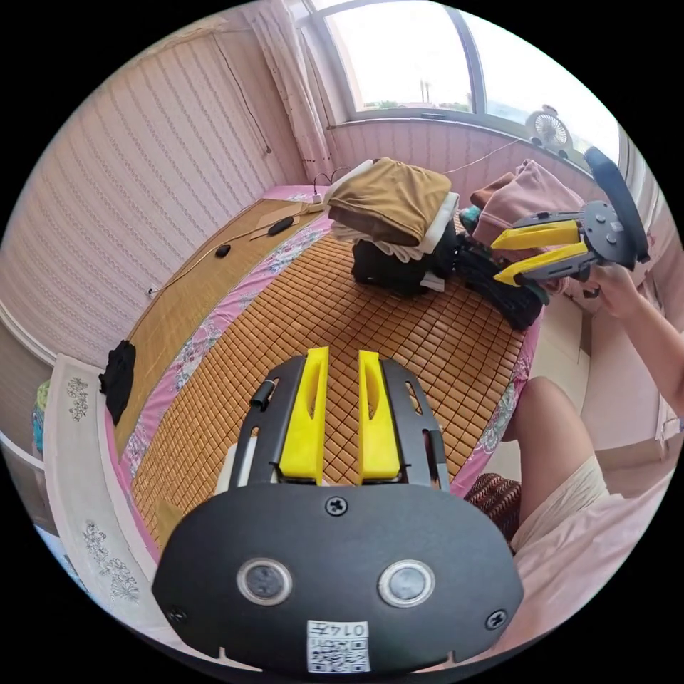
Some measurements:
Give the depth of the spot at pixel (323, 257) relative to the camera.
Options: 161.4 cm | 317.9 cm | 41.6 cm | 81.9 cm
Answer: 81.9 cm
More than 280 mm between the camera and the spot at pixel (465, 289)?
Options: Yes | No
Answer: Yes
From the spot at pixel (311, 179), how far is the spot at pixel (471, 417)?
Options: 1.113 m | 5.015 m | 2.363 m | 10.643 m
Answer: 2.363 m
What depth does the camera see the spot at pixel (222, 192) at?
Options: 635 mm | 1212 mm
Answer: 1212 mm
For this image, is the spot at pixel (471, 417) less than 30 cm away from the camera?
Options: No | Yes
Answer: No
